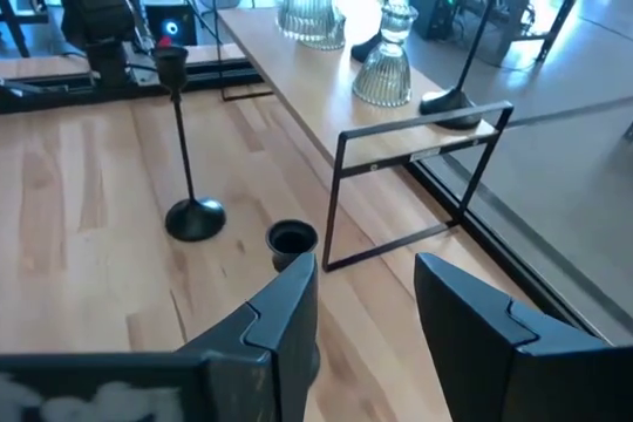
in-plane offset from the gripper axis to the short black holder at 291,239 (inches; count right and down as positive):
(-2, 2)
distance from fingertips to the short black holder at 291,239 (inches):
6
